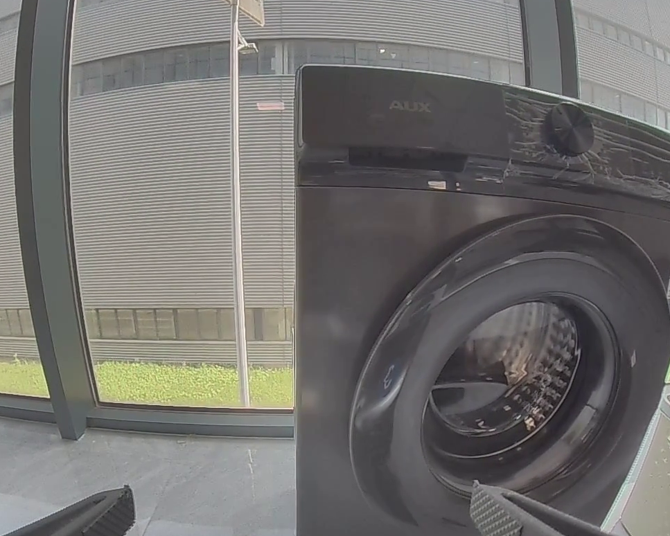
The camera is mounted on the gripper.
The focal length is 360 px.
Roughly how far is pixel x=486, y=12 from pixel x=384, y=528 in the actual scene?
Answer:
Approximately 132.1cm
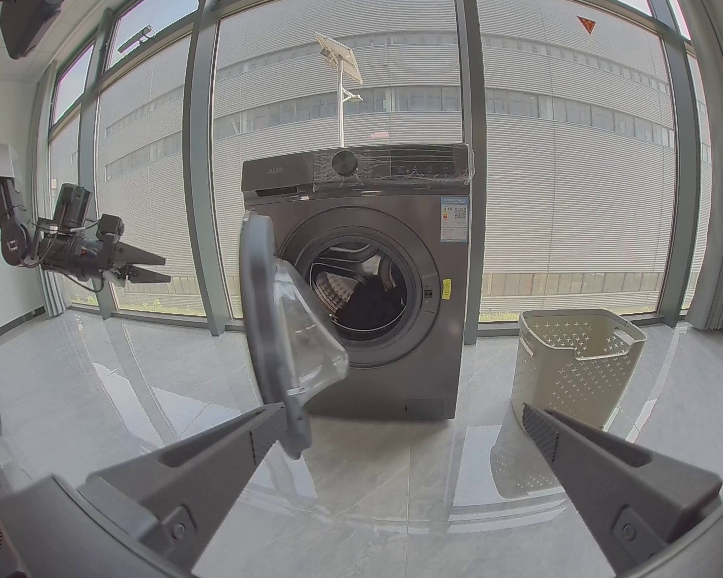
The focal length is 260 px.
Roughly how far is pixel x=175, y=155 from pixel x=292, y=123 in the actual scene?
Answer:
Approximately 82.5cm
